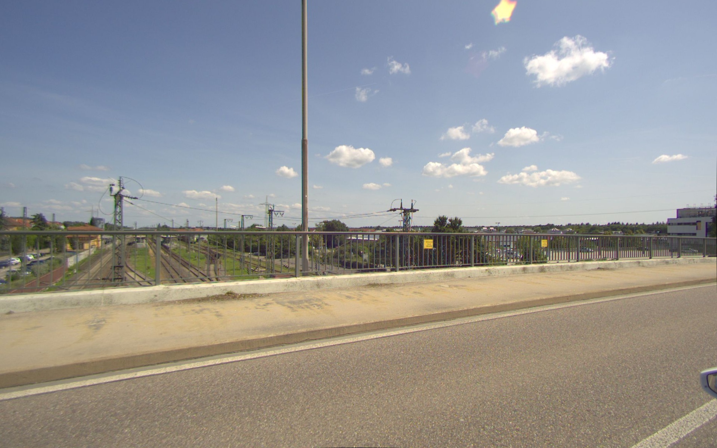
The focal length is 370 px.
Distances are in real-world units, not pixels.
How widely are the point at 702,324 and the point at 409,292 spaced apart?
4627 mm

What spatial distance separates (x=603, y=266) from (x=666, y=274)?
201 cm

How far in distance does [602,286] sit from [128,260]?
381 inches

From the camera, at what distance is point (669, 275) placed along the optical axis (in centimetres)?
1061

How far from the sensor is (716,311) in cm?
674

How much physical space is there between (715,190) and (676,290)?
140 ft

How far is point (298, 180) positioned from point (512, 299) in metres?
4.86

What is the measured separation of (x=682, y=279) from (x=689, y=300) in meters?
3.81

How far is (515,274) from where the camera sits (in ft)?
32.3

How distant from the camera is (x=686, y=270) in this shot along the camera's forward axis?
12.0m

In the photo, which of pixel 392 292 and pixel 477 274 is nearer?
pixel 392 292

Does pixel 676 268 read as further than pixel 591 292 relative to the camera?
Yes

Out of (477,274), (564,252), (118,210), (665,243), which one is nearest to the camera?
(477,274)

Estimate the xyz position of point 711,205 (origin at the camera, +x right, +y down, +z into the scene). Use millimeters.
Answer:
(38098, -2176, 40001)

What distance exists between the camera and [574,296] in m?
7.78

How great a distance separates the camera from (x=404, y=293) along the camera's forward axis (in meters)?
7.11

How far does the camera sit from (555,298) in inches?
296

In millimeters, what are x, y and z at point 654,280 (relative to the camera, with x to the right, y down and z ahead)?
(7725, 1375, 9690)

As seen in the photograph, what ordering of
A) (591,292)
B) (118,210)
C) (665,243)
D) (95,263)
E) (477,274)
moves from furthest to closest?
1. (118,210)
2. (665,243)
3. (477,274)
4. (591,292)
5. (95,263)

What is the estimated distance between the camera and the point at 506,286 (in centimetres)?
800

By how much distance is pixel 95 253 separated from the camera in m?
5.82

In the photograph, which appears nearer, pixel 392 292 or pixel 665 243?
pixel 392 292

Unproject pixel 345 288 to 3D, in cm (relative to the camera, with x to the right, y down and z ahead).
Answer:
(-31, 118, 736)
